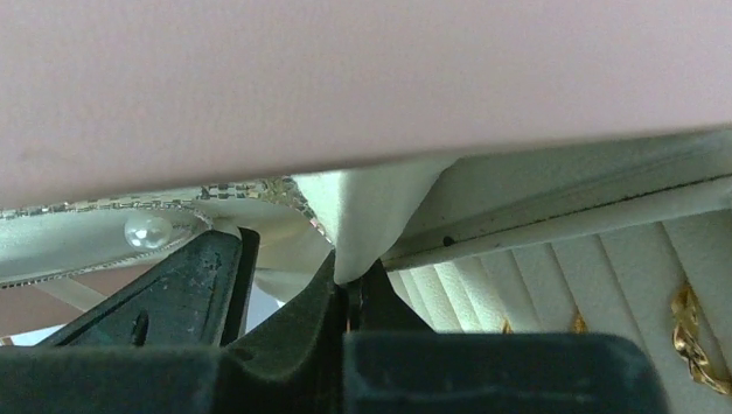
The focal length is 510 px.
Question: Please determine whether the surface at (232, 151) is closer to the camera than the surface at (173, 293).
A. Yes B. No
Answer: A

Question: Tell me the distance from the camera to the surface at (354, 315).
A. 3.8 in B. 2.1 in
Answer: A

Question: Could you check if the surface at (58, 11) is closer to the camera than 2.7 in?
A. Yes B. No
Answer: A

